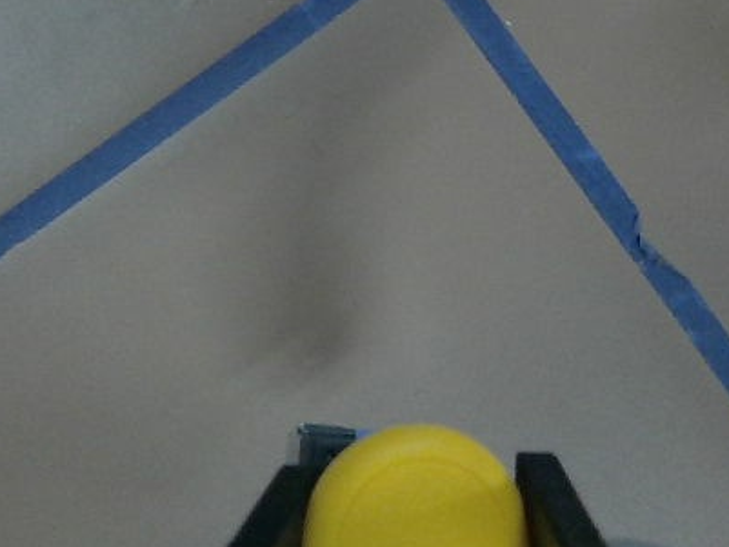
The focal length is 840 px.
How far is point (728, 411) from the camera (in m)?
0.25
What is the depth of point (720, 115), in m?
0.25
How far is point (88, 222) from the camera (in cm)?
24.7
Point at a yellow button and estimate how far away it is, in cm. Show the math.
Location: (413, 531)
Opposite edges: (306, 532), (524, 532)
Size in pixels = 524 - 306 = 218 px
Real size ≈ 3.7 cm
Distance = focal length × real size / size in pixels = 840 × 3.7 / 218 = 14.3 cm
